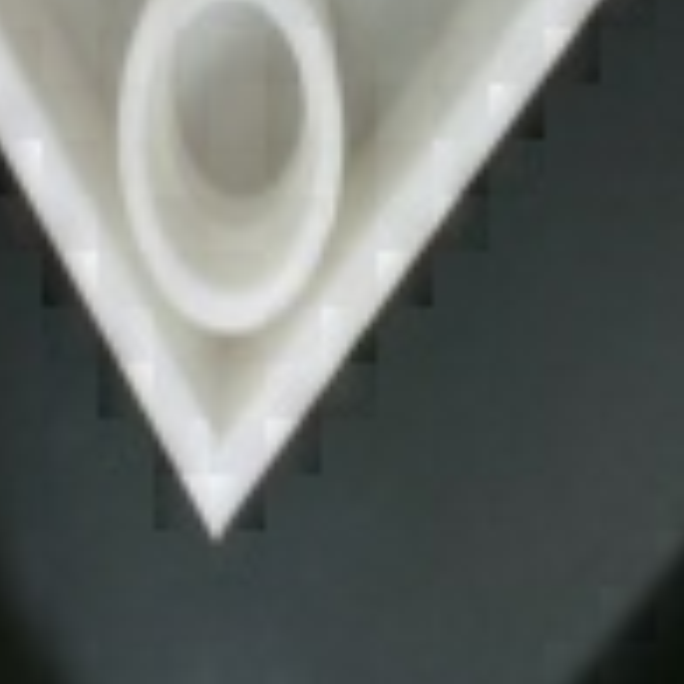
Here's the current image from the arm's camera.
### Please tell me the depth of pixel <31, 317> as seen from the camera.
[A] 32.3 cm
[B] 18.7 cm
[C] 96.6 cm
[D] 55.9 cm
B

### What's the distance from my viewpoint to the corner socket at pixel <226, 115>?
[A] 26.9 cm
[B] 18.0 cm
B

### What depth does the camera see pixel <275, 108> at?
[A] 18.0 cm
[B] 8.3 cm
A

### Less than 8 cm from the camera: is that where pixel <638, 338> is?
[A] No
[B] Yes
A

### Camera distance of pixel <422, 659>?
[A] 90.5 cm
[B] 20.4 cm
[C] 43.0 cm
B

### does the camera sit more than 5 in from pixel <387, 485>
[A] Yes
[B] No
A

